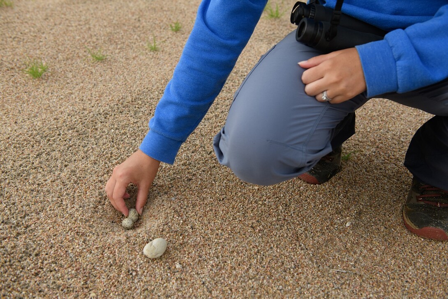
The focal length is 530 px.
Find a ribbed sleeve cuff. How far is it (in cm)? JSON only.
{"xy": [378, 68], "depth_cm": 86.4}
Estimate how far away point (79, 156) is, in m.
1.207
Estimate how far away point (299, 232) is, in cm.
106.2
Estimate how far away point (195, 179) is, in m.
1.166
